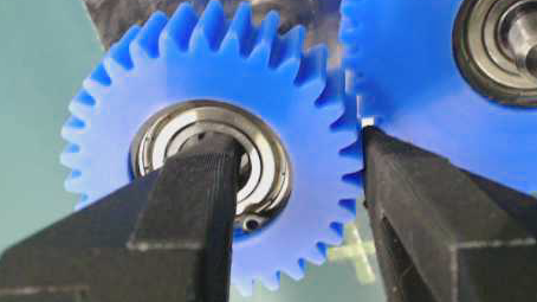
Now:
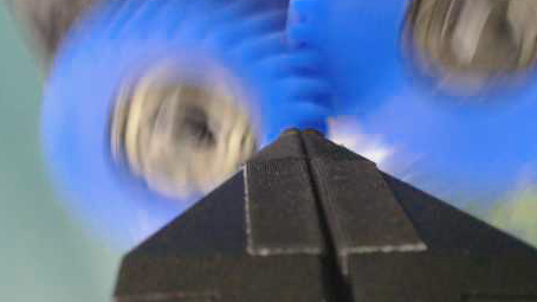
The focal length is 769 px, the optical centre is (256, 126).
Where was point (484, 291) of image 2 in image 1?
on the gripper
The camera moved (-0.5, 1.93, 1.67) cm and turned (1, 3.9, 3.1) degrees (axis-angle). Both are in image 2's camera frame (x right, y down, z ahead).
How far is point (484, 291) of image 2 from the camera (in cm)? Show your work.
Match in image 1: it moves with the camera, so can't triangulate
Depth ≈ 8.7 cm
